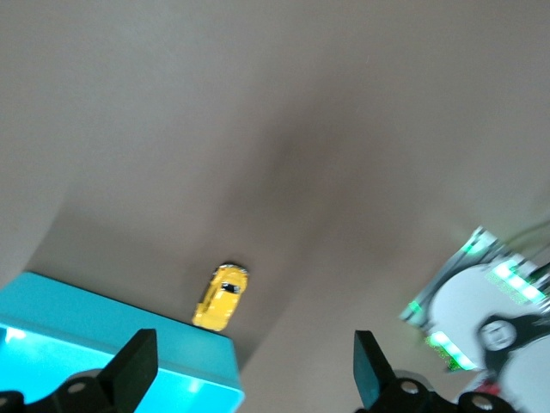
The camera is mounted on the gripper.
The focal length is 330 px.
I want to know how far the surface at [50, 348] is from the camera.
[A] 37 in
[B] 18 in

[B]

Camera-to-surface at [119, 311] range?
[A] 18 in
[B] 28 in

[A]

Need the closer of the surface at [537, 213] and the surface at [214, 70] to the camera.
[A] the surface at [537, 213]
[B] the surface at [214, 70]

[B]

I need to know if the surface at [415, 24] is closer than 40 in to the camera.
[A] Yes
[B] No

[A]

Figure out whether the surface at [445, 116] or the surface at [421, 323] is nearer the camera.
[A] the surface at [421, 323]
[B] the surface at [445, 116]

[B]

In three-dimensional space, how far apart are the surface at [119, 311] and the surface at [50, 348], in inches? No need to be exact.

5 in

